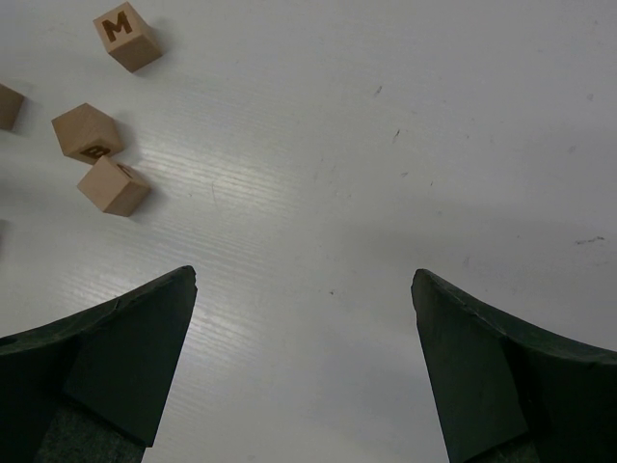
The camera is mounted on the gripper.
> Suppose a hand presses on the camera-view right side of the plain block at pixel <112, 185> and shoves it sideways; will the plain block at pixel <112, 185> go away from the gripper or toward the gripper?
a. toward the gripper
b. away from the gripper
b
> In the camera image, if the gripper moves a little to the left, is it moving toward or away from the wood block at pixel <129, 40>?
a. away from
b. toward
b
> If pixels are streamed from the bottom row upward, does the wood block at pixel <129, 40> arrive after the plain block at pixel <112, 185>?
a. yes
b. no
a
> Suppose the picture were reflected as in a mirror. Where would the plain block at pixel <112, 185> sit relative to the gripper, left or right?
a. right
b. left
a
